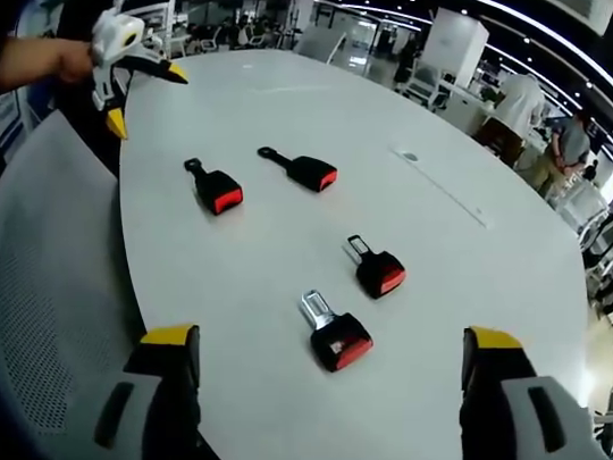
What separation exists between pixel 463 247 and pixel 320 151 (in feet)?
1.072

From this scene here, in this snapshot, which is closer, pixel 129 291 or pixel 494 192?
pixel 129 291

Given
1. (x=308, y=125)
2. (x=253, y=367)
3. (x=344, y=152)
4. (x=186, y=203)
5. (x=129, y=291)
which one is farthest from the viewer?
(x=308, y=125)

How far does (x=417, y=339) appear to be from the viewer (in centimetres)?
23.7

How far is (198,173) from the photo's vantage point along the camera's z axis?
0.362 metres

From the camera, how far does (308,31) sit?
4.667 feet

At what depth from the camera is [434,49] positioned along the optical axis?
3.208 metres

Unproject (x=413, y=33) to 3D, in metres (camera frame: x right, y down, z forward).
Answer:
(2.199, -4.154, 3.417)

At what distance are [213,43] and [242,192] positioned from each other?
5.566 m

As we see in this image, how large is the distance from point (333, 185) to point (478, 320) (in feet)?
1.034

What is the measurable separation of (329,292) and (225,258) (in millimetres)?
129

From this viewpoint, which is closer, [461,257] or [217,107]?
[461,257]

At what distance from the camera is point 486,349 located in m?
0.074

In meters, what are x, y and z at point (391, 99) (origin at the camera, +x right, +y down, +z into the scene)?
(0.357, -0.560, 0.876)

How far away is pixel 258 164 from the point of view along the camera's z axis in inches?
15.99

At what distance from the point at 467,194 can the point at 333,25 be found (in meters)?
5.853

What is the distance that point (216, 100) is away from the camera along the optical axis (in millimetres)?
598

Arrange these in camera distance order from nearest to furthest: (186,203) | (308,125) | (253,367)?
(253,367), (186,203), (308,125)

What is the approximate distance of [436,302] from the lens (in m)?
0.272

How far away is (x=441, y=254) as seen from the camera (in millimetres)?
328

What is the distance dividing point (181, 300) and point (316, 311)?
0.491ft

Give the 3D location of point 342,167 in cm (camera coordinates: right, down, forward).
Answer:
(6.6, -11.7, 43.6)

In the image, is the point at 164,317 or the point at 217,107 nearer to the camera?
the point at 164,317
